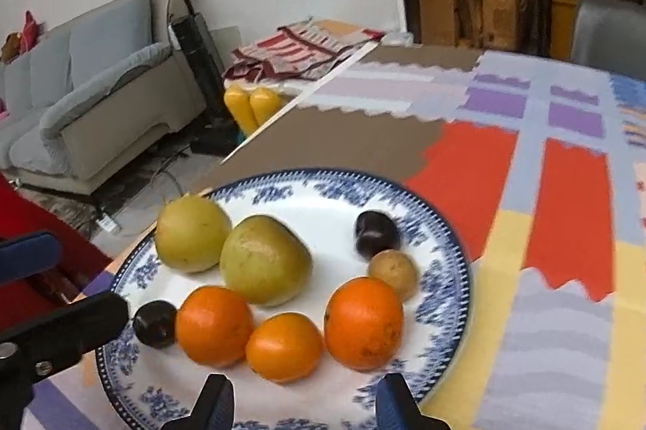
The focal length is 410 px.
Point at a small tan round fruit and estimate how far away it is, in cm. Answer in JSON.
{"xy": [392, 264], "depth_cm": 20.5}
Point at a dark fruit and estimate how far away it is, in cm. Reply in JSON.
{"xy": [155, 322], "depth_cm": 21.1}
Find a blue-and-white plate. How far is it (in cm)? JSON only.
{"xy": [318, 418], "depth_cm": 17.0}
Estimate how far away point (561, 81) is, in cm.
39.3
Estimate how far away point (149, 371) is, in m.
0.204
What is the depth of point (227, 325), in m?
0.188
